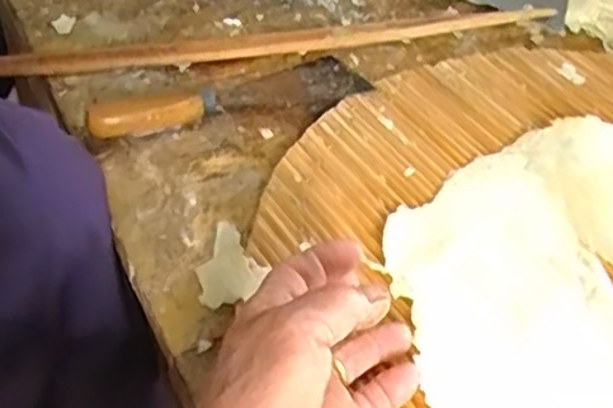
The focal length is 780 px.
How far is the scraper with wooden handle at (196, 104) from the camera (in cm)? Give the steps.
Edge pixels: (87, 130), (363, 77)
Actual size ≈ 19.6 cm
Size in pixels = √((363 - 87)² + (130 - 77)²) = 281 px
Depth = focal length × actual size / size in pixels = 780 × 19.6 / 281 = 54.4 cm
